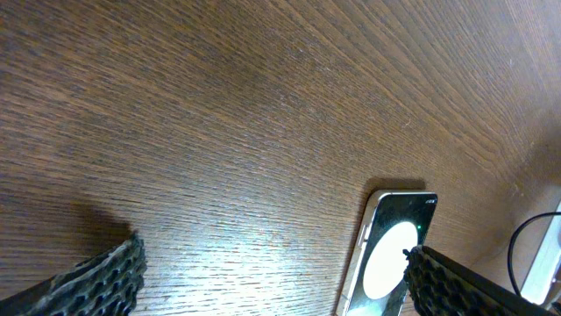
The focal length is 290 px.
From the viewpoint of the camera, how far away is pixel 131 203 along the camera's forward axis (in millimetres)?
94

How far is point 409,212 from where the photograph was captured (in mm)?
184

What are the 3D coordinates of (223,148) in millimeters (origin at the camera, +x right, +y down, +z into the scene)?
(-22, -4, 108)

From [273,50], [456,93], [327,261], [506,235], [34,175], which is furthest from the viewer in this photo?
[506,235]

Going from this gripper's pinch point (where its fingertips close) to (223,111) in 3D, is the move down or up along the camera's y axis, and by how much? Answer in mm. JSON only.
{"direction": "up", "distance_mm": 51}

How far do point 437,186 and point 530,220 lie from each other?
28.7 centimetres

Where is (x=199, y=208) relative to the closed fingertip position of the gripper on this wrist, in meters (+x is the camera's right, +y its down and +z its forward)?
(-0.030, -0.015, 0.014)

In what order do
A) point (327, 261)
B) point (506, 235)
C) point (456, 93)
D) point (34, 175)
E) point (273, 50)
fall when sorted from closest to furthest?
1. point (34, 175)
2. point (273, 50)
3. point (327, 261)
4. point (456, 93)
5. point (506, 235)

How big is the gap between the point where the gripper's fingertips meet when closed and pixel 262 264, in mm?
43

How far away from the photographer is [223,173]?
0.111 metres

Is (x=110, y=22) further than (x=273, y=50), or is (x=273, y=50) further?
(x=273, y=50)

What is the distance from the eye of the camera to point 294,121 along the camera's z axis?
0.124m

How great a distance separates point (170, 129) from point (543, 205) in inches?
22.06

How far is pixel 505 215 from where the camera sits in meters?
0.335

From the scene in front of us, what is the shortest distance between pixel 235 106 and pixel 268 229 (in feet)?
0.192

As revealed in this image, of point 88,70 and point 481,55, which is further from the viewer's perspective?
point 481,55

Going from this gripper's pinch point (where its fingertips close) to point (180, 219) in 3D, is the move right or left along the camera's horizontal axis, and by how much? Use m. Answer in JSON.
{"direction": "left", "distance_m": 0.037}

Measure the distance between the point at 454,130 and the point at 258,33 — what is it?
0.568 ft

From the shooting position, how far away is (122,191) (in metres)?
0.092

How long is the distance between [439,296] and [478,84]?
192 mm

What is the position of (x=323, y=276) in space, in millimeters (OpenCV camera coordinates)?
(24, 67, 163)

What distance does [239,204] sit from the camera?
119 millimetres

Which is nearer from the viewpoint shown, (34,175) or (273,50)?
(34,175)

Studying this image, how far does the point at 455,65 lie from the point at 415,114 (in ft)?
0.162

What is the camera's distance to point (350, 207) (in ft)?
0.527

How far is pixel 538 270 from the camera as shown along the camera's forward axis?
0.489m

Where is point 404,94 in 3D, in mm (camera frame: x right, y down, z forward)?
(71, -37, 164)
